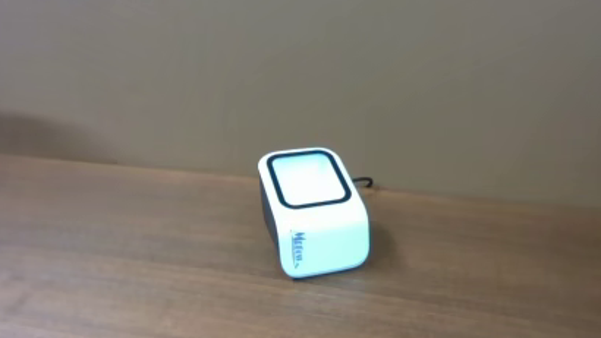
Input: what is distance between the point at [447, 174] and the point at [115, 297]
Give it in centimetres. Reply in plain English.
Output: Measured point to point, the point at [447, 174] and the point at [115, 297] are 40.8 cm apart.
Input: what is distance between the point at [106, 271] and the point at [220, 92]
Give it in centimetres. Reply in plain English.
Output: Measured point to point, the point at [106, 271] and the point at [220, 92] are 28.3 cm apart.
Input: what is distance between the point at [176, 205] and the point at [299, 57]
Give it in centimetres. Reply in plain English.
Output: Measured point to point, the point at [176, 205] and the point at [299, 57] are 24.0 cm apart.
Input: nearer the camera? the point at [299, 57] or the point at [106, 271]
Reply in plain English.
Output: Comparing the point at [299, 57] with the point at [106, 271], the nearer to the camera is the point at [106, 271].
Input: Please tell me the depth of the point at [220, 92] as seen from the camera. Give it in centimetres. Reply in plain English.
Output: The point at [220, 92] lies at roughly 65.2 cm from the camera.
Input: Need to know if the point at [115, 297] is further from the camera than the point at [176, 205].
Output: Nope.
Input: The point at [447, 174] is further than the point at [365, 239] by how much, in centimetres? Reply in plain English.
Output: The point at [447, 174] is farther from the camera than the point at [365, 239] by 14.9 cm.
